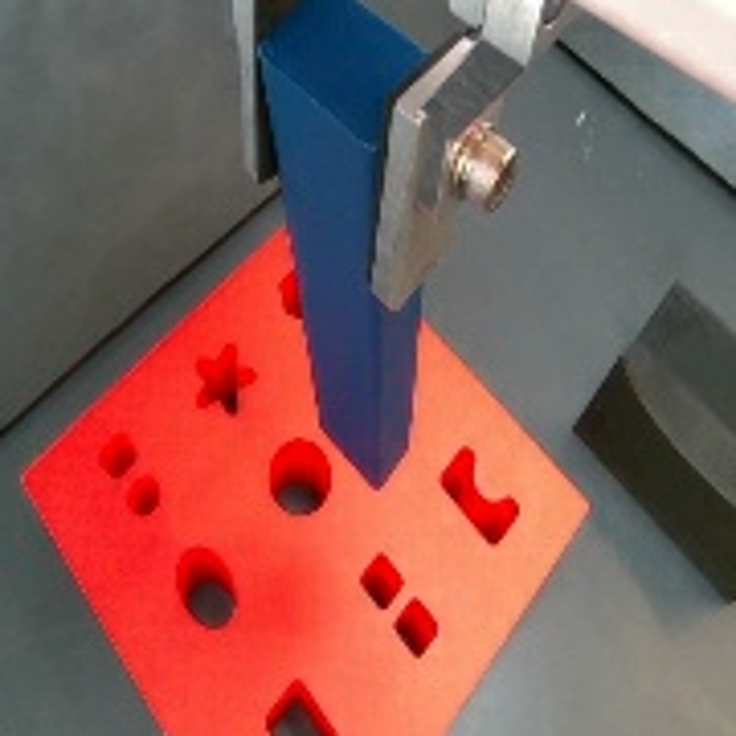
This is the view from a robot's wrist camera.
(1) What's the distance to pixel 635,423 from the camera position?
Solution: By my estimate, pixel 635,423 is 0.403m from the camera.
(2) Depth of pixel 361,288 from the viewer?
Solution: The distance between the lens and pixel 361,288 is 0.165m.
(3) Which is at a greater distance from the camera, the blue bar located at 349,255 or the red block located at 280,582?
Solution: Of the pair the blue bar located at 349,255 and the red block located at 280,582, the one farther out is the red block.
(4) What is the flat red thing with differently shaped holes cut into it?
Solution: A shape-sorting board
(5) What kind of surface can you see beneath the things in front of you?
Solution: They are on a plain, dark grey surface.
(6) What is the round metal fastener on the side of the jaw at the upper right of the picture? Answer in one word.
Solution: Bolt
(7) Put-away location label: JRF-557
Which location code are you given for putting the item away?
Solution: JRF-557
